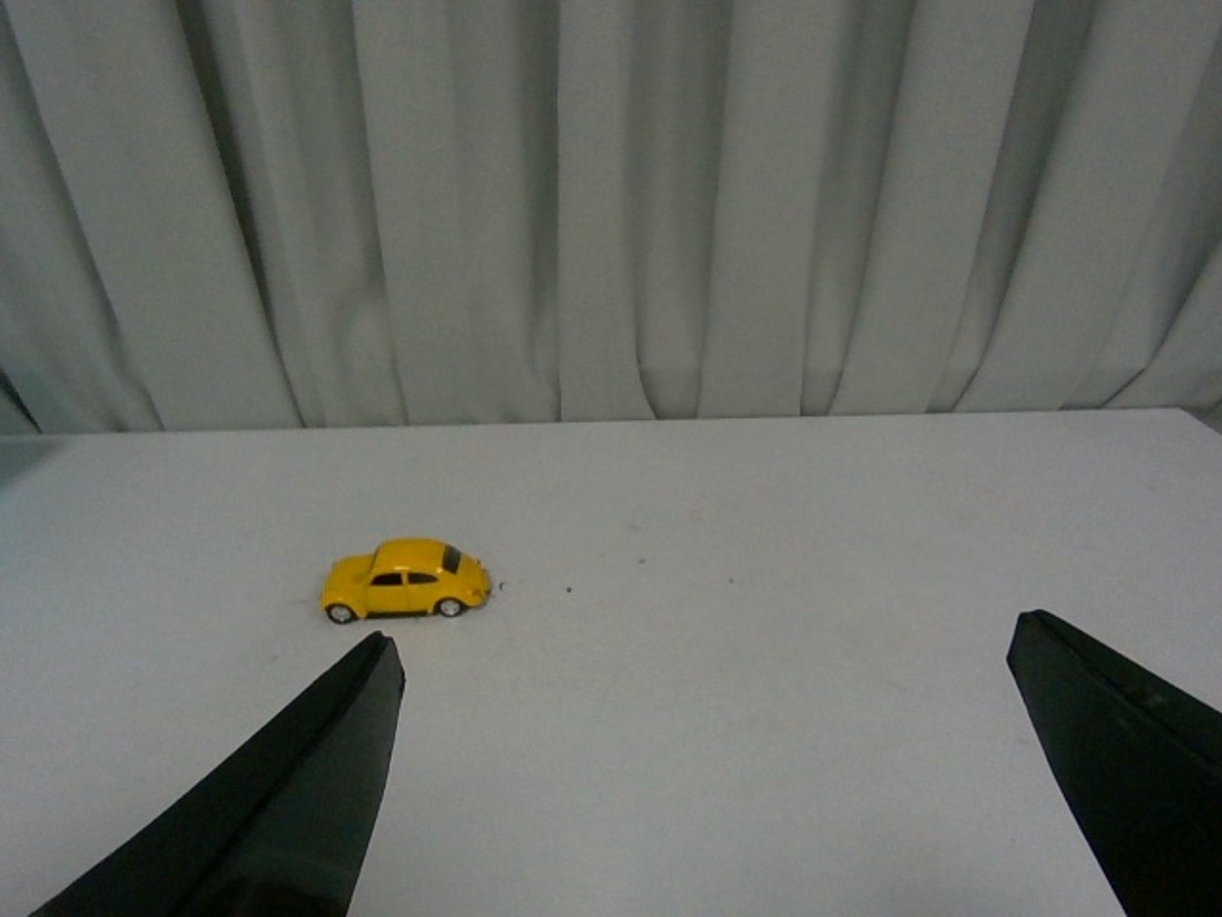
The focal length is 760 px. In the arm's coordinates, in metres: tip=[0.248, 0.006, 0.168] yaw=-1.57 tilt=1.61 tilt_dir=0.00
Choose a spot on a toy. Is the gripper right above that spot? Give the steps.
Toy: pixel (405, 583)
Where the gripper would land: below the image
Gap right in the image ≈ -0.136 m
Gap up in the image ≈ 0.298 m
Image right, in the arm's axes = (cos(yaw), sin(yaw)) = (cos(-1.57), sin(-1.57)) = (0.001, -1.000)
Image up, in the arm's axes = (-sin(yaw), cos(yaw)) = (1.000, 0.001)
Move = gap right × image right + gap up × image up = -0.136 × (0.001, -1.000) + 0.298 × (1.000, 0.001) = (0.298, 0.136) m
Target = tip + move = (0.248, 0.006) + (0.298, 0.136) = (0.546, 0.142) m
Length of the move = √(0.298² + 0.136²) = 0.328 m
Lined up (within 0.02 m)? 0.328 ≥ 0.02, so no
